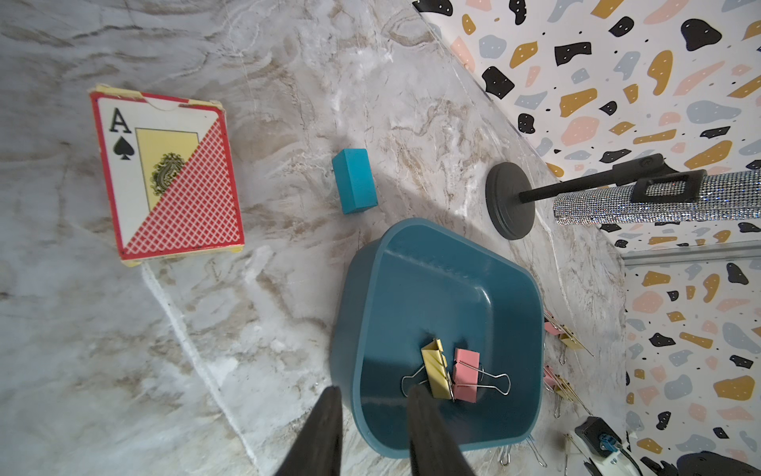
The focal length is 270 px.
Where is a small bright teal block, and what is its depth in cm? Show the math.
Position in the image: (355, 182)
Opposite edges: (337, 183), (372, 176)
Span in pixels = √((372 − 337)² + (183 − 176)²) = 36 px
True span ≈ 3.3 cm
Distance from the camera = focal length × true span ÷ span in pixels = 270 × 3.3 ÷ 36 = 24.8 cm
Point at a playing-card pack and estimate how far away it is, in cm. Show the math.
Position in the image: (162, 136)
Opposite edges: (155, 94), (181, 253)
Span in pixels = √((181 − 155)² + (253 − 94)²) = 161 px
True span ≈ 9.3 cm
Distance from the camera = focal length × true span ÷ span in pixels = 270 × 9.3 ÷ 161 = 15.6 cm
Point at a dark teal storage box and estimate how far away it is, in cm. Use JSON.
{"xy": [426, 286], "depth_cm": 29.6}
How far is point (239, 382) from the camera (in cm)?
19.0
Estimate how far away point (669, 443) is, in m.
0.597
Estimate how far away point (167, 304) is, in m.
0.172
